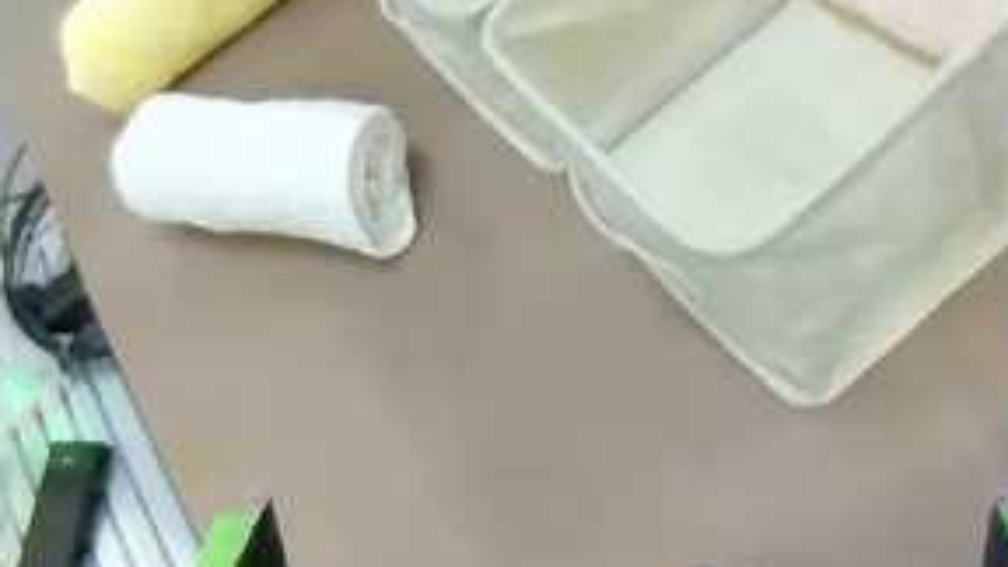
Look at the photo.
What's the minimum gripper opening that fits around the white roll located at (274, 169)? 7.9 cm.
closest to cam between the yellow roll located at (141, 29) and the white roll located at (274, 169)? The white roll.
